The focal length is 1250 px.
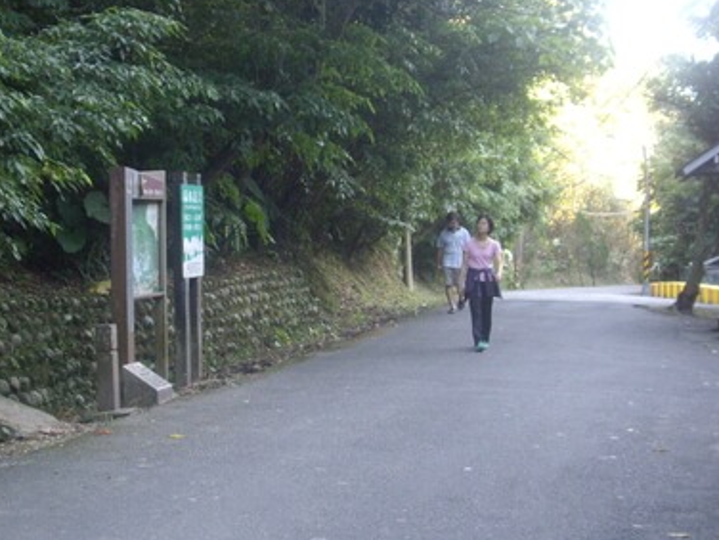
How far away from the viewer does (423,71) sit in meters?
20.4

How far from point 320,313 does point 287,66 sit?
7155 mm

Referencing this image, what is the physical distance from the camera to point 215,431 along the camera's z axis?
33.3 feet

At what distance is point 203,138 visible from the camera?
16.6 metres

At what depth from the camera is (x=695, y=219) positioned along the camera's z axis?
1346 inches

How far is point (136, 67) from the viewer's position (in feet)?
39.0

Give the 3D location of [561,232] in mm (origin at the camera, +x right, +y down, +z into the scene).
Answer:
(9942, -1841, 62592)

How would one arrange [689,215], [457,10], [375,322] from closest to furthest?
[457,10] < [375,322] < [689,215]

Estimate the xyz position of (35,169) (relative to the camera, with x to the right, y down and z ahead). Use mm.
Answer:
(-2699, -839, 10222)

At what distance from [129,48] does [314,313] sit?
10.3m

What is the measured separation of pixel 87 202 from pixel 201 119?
166 centimetres

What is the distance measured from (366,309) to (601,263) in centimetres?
3963

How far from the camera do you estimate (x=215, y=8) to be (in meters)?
16.2

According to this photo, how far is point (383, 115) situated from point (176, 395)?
9582 mm

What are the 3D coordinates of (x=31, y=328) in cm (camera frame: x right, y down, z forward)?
(-359, 64, 1342)

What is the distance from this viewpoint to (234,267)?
19.9 meters

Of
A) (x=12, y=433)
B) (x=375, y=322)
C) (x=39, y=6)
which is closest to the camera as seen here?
(x=12, y=433)

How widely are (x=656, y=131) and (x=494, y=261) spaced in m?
14.7

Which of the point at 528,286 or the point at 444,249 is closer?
the point at 444,249

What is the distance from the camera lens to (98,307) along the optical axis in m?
14.9

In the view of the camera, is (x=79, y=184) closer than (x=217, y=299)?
Yes

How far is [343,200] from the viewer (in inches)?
979

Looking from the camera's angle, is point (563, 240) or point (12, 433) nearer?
point (12, 433)
